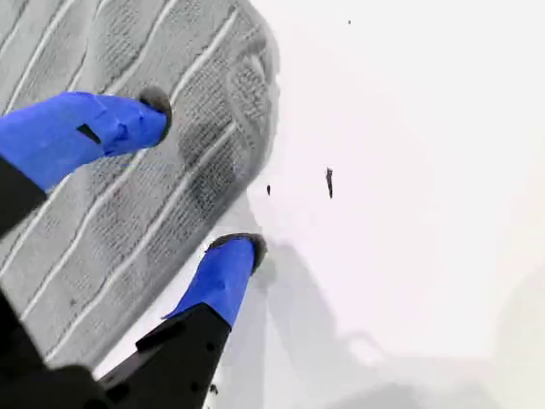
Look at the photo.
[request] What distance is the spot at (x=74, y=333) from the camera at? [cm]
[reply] 19.9 cm
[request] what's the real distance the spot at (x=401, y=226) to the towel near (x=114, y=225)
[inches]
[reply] 4.7 in
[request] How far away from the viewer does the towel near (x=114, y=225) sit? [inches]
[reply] 7.4 in
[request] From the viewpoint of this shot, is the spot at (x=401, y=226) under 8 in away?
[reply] yes
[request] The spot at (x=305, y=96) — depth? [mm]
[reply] 149 mm
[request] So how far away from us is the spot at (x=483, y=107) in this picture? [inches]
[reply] 4.8 in
